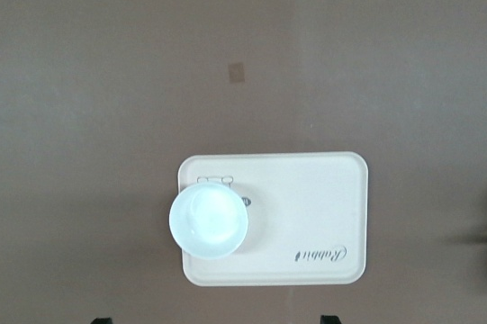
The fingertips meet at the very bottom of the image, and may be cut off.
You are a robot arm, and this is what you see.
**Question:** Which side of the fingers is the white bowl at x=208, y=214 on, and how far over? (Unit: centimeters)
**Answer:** Left by 4.2 centimeters

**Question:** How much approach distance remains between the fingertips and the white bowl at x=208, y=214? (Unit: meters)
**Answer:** Around 0.401 meters

